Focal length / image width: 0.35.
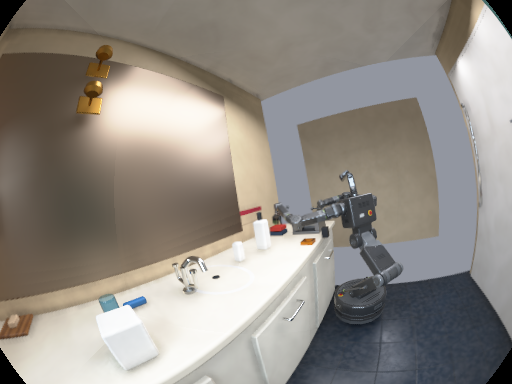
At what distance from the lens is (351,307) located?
1154 mm

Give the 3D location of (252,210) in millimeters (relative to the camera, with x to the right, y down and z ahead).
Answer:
(-34, 181, 1758)

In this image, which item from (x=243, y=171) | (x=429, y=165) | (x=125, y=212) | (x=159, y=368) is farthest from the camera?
(x=429, y=165)

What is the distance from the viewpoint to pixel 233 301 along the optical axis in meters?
0.633

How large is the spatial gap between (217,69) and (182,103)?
2.113ft

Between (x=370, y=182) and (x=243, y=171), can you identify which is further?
(x=370, y=182)

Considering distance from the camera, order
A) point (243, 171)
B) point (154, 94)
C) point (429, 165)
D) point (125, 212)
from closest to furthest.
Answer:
point (125, 212), point (154, 94), point (243, 171), point (429, 165)

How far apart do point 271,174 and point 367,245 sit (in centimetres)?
139.0

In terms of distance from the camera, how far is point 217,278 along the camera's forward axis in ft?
2.864

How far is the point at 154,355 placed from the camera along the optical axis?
0.297 m

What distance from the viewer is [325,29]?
39.86 inches

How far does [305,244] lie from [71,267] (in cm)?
143.3

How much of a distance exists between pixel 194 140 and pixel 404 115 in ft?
11.358

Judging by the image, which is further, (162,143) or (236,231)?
(236,231)

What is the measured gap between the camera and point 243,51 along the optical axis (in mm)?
1285

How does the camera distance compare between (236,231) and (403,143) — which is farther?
(403,143)

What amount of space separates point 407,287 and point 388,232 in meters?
1.568

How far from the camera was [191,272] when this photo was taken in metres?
0.681

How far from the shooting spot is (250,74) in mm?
1673

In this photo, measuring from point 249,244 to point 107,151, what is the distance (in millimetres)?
1256

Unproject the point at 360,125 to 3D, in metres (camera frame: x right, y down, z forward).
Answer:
(1.941, -1.235, 2.810)

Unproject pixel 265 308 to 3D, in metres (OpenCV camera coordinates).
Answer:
(0.037, 0.456, 0.605)

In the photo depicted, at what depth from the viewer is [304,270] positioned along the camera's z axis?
3.383 ft
